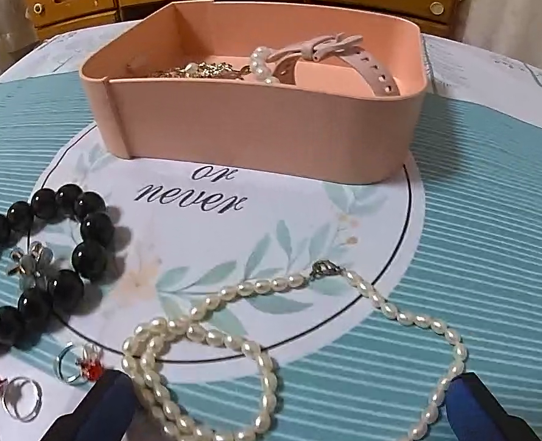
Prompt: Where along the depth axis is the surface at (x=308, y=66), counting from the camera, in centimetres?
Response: 24 centimetres

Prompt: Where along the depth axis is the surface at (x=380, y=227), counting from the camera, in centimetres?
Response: 15 centimetres

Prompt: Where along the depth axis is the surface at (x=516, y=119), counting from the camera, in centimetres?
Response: 22 centimetres

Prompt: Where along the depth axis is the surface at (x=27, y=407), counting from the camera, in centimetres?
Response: 10 centimetres

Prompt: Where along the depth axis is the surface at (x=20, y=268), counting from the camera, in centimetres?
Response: 13 centimetres

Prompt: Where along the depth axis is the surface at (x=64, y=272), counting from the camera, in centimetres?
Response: 13 centimetres

